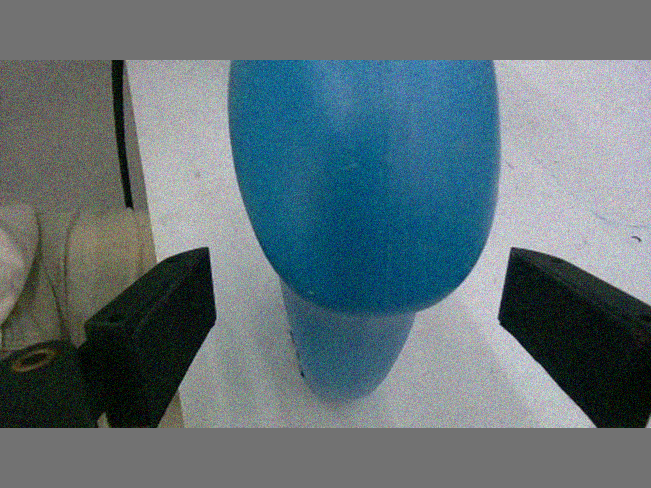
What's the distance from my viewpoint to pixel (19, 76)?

112.7 centimetres

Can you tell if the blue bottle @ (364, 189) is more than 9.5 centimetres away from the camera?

nope

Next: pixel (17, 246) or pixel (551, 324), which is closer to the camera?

pixel (551, 324)

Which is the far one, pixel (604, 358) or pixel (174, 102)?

pixel (174, 102)

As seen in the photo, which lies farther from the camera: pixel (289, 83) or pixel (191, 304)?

pixel (191, 304)

